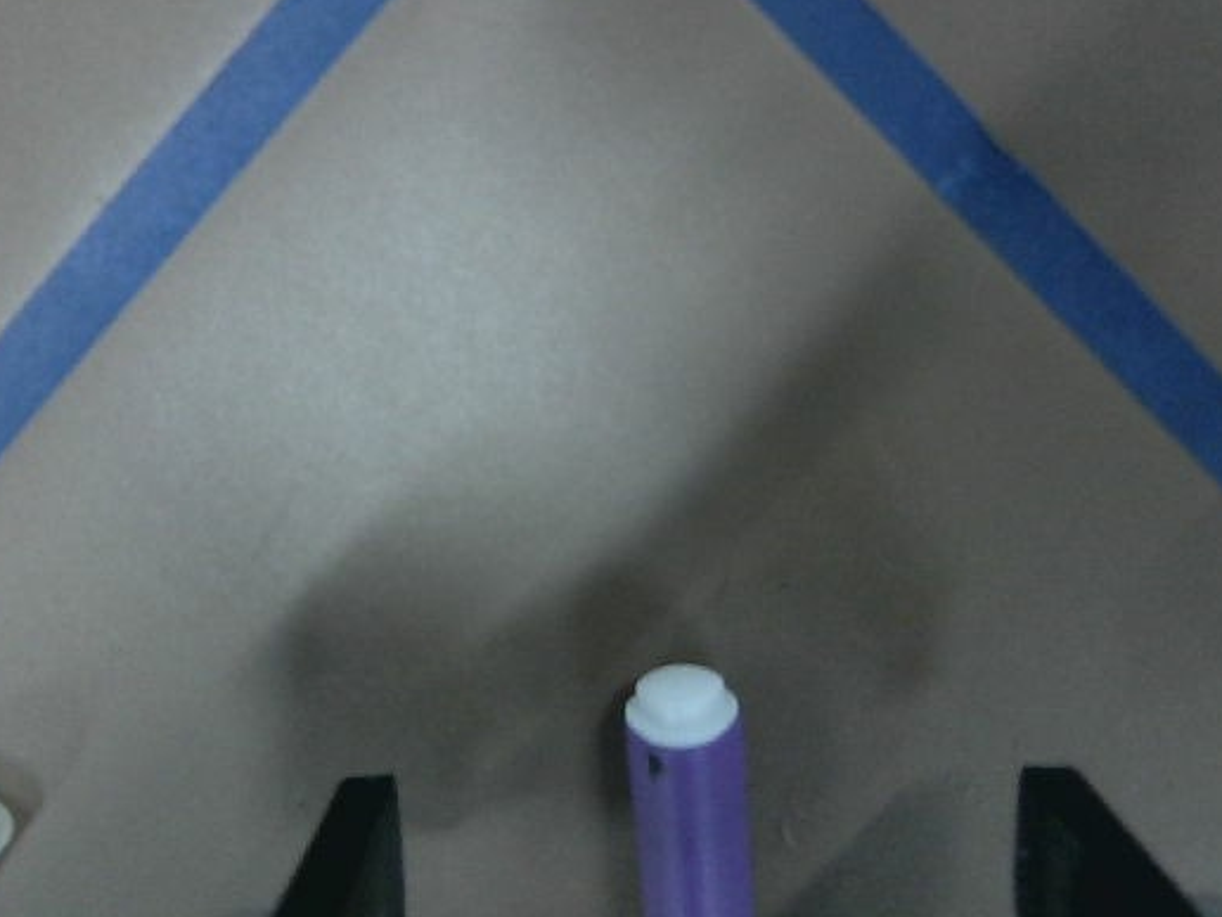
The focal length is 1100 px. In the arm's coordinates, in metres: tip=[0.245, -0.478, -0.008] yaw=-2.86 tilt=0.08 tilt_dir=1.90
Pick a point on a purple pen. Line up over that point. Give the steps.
Purple pen: pixel (683, 712)
Going straight down, the gripper lands at: (702, 803)
Gap right in the picture ~ -0.004 m
Gap up in the picture ~ 0.020 m
Picture right, in the arm's axes = (cos(yaw), sin(yaw)) = (cos(-2.86), sin(-2.86)) = (-0.961, -0.278)
Picture up, in the arm's axes = (-sin(yaw), cos(yaw)) = (0.278, -0.961)
Move = gap right * picture right + gap up * picture up = -0.004 * (-0.961, -0.278) + 0.020 * (0.278, -0.961) = (0.009, -0.018) m
Goal = tip + move = (0.245, -0.478) + (0.009, -0.018) = (0.254, -0.496) m
Length of the move = sqrt(0.009**2 + (-0.018)**2) = 0.02012 m
Lined up already (within 0.02 m)? 0.02012 >= 0.02, so no
